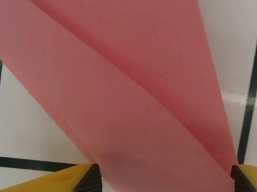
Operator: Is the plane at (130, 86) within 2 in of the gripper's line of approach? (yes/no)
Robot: yes
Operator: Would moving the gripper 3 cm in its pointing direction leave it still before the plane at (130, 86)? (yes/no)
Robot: no
